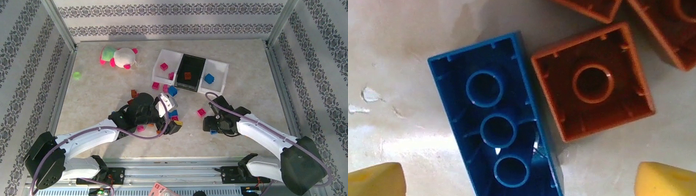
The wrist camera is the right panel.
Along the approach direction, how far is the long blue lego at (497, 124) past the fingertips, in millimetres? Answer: 21 millimetres more.
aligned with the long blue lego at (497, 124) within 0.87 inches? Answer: Yes
